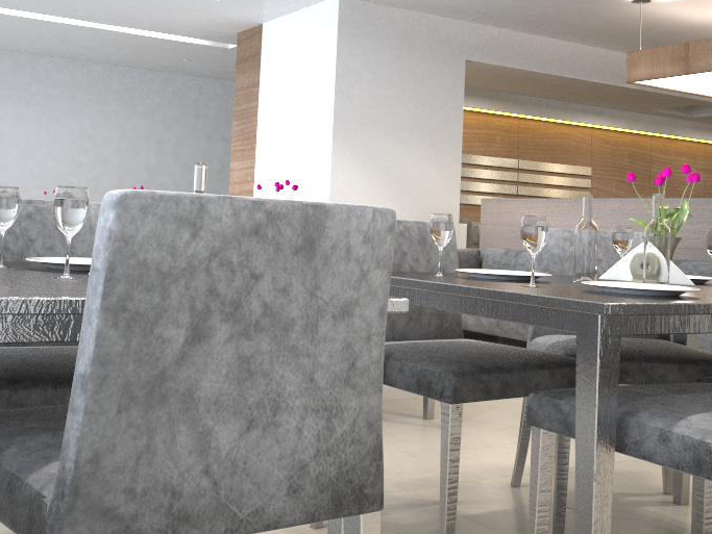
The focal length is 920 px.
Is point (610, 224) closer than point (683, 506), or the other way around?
point (683, 506)

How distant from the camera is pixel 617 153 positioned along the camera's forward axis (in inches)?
410

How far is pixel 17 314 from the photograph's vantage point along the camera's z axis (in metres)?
1.04

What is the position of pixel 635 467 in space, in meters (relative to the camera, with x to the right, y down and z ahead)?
(0.90, 0.65, 3.10)

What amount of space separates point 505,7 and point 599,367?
19.6 feet

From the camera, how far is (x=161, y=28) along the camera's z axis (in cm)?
834

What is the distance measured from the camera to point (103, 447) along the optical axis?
3.12 ft

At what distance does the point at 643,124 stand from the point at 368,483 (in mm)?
9906

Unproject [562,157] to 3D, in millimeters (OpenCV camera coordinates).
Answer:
(2230, -1186, 9966)

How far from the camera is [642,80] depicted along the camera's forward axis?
259 inches

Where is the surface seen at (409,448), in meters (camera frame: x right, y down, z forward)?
(0.18, 0.61, 3.20)

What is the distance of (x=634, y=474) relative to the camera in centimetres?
302

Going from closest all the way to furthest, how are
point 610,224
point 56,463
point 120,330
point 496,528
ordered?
point 120,330 < point 56,463 < point 496,528 < point 610,224

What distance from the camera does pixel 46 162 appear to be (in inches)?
401

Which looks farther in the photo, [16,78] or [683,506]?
[16,78]

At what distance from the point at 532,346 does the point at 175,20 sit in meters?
6.16

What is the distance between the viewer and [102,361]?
0.94 m

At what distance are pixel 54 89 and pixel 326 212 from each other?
32.4 ft

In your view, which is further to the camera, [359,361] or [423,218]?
[423,218]

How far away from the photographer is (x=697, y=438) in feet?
4.77

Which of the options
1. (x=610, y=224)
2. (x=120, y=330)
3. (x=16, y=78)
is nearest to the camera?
(x=120, y=330)

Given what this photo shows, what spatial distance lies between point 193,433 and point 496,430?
105 inches

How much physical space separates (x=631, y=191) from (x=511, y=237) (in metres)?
4.36
